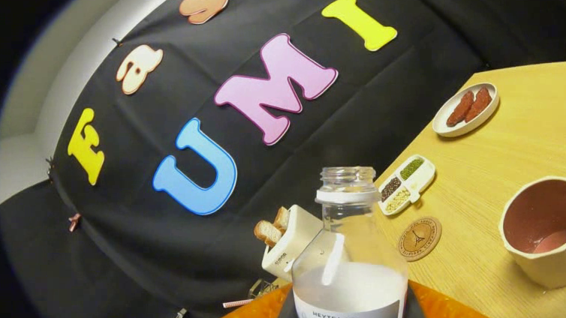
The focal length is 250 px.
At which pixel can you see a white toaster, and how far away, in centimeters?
(289,240), 44.8 centimeters

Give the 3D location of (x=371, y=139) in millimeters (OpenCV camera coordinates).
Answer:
(295, -81, 788)

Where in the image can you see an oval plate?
[465,109]

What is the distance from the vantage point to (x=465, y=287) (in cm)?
19.0

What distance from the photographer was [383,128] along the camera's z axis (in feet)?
2.571

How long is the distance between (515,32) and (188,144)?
1.336m

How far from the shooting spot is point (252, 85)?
2.624 feet

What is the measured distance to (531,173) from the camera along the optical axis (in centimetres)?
21.4

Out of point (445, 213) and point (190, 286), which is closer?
point (445, 213)

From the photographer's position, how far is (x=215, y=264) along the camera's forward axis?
844 millimetres

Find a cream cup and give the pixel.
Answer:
[550, 231]

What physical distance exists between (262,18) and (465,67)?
84.5 cm

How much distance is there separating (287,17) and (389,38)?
1.290 ft

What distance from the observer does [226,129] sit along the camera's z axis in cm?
81.2

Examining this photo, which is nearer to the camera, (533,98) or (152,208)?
(533,98)

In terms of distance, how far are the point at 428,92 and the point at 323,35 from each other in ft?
1.498

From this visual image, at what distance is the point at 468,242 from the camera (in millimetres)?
243

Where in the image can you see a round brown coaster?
[419, 238]

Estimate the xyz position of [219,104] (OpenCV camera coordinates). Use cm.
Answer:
(-22.5, -21.2, 81.0)

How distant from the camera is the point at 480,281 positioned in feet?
0.584

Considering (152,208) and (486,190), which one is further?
(152,208)
